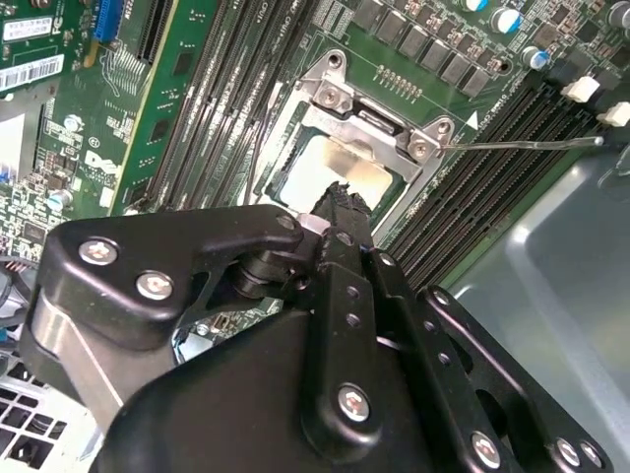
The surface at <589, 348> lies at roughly 5.5 in from the camera.
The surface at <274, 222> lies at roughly 4.4 in from the camera.
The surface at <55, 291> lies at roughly 2.6 in from the camera.
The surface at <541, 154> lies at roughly 7.0 in from the camera.
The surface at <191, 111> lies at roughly 6.8 in from the camera.
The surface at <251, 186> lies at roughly 7.6 in from the camera.
